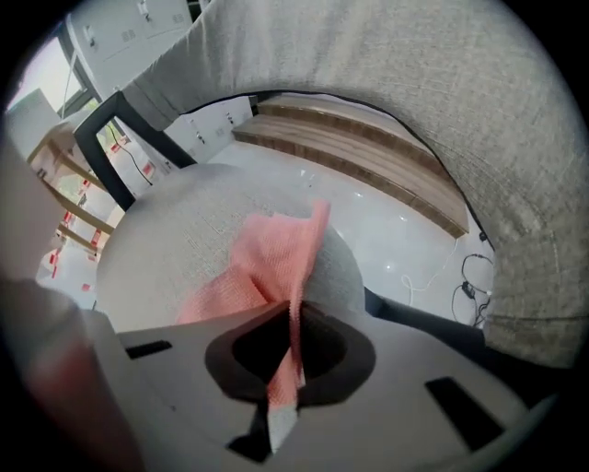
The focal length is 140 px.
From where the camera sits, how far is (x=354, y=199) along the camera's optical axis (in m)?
0.753

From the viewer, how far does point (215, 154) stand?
993mm

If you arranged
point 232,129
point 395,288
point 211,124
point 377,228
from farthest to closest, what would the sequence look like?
point 232,129 → point 211,124 → point 377,228 → point 395,288

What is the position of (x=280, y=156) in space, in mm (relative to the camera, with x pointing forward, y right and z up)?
(918, -99, 556)

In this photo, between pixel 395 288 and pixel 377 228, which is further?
pixel 377 228

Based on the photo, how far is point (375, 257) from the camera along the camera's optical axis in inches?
24.99

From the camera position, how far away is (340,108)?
83.2 centimetres

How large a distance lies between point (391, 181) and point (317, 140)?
531 mm

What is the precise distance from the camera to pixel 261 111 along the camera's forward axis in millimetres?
1005

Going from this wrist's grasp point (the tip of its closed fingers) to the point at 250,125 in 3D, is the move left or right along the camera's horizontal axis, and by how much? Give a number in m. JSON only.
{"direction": "left", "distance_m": 0.353}

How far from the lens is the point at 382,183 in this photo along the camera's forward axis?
71.8 cm

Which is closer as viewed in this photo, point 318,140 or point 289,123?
point 318,140

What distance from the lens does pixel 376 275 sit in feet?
1.989

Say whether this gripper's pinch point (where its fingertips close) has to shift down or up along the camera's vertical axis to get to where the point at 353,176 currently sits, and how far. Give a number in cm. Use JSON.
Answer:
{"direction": "up", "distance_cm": 41.2}

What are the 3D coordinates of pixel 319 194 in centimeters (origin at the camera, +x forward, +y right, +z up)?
(77.8, 14.8, 22.5)

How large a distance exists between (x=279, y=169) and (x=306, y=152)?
208 millimetres

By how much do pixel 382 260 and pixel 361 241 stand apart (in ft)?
0.483

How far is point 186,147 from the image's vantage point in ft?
2.456

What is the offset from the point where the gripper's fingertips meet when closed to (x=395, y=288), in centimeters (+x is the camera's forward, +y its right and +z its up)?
(47.0, 50.9, -21.6)

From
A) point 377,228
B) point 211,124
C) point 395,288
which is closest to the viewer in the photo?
point 395,288

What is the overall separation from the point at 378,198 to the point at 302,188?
1.530 ft

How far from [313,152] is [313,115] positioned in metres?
0.371

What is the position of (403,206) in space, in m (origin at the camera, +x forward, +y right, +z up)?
(0.716, 0.671, 0.165)

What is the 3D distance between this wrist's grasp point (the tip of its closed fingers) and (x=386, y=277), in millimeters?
697

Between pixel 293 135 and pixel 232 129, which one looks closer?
pixel 293 135

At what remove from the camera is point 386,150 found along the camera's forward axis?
0.761 metres

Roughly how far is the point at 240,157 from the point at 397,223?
1162 millimetres
